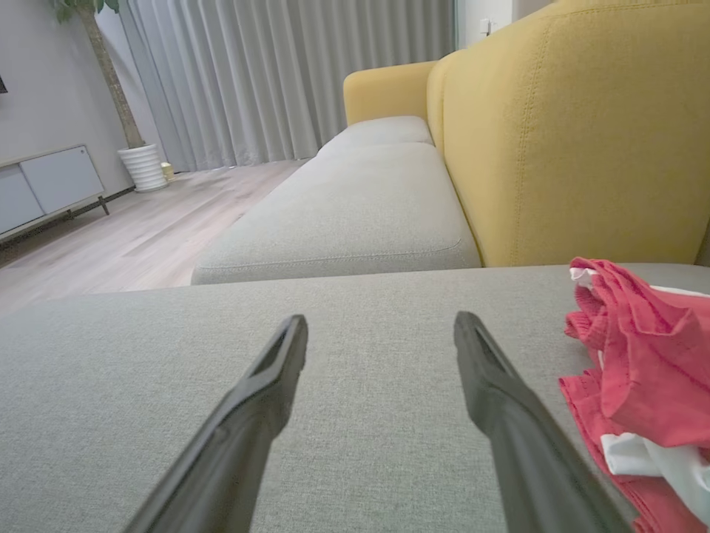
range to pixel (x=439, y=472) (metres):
0.214
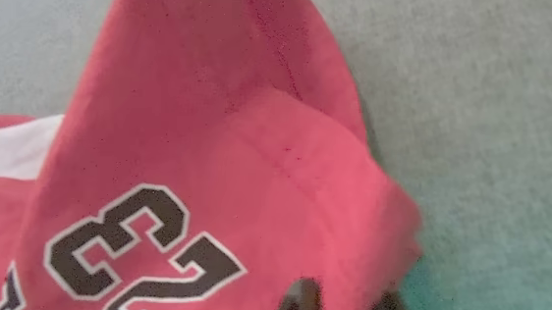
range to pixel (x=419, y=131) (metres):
0.129
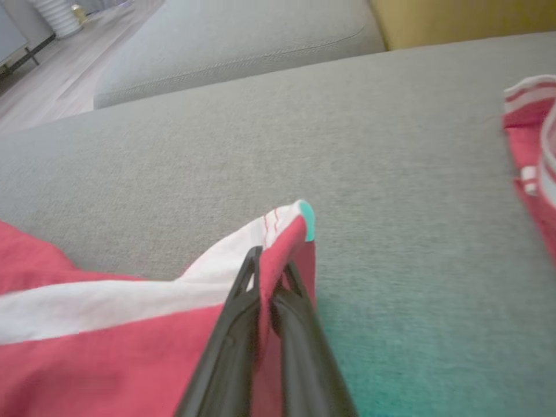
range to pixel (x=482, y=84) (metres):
0.231
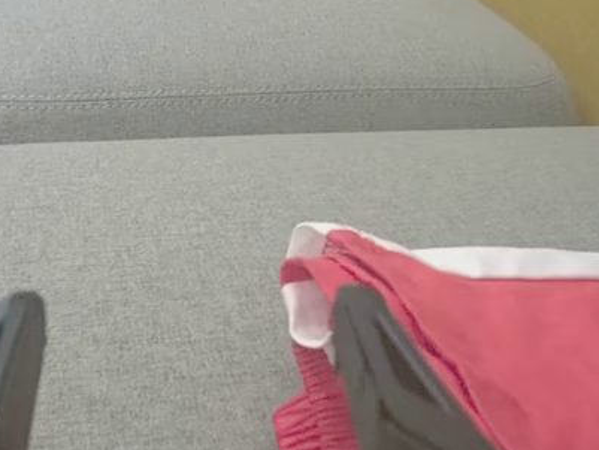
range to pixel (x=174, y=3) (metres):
0.597
